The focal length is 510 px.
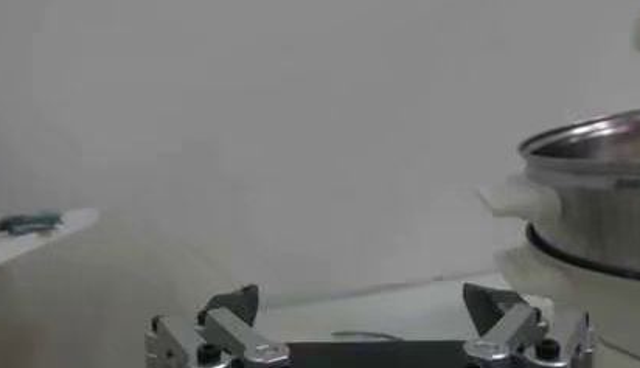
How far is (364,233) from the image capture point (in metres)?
0.755

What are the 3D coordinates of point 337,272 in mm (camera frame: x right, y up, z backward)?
(27, -132, -769)

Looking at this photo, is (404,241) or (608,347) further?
(404,241)

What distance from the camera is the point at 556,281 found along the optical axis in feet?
1.143

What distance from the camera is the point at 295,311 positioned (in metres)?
0.756

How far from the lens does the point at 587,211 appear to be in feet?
1.027

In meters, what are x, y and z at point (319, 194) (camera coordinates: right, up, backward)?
(-0.001, -0.015, -0.750)

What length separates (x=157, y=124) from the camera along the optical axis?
2.462 ft

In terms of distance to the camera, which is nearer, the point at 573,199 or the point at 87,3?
the point at 573,199

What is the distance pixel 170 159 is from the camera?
0.758m

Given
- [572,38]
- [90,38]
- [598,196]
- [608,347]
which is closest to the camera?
[598,196]

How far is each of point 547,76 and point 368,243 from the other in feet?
1.129

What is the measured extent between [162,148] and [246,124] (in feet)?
0.427

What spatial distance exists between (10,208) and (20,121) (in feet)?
0.443

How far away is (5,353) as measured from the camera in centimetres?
83.1

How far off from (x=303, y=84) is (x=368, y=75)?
9.3 centimetres

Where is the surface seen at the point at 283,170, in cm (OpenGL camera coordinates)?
(-5.3, 2.1, -74.8)

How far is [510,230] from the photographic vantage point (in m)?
0.736

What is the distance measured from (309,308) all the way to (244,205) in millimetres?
178

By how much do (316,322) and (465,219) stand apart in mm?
259

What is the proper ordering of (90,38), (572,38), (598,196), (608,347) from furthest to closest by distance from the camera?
(90,38)
(572,38)
(608,347)
(598,196)

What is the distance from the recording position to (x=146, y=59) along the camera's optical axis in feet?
2.414

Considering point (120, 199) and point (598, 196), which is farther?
point (120, 199)
